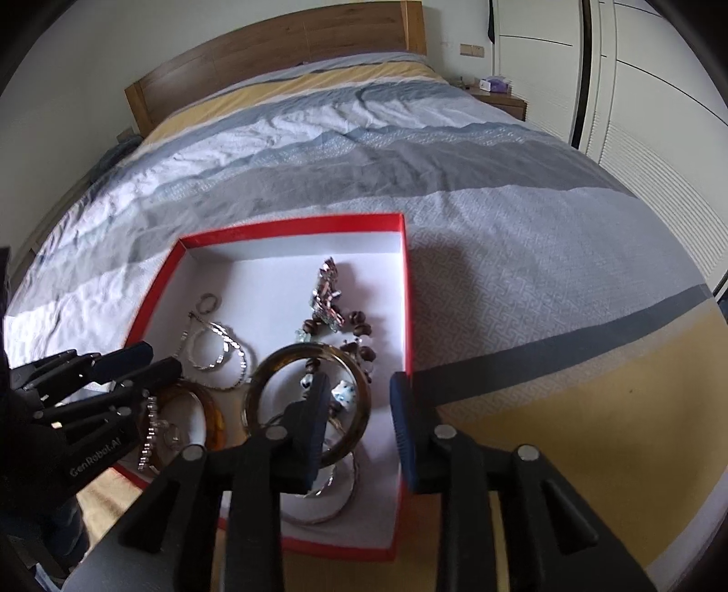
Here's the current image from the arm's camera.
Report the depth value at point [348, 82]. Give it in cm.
87.3 cm.
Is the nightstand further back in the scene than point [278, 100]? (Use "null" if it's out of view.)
Yes.
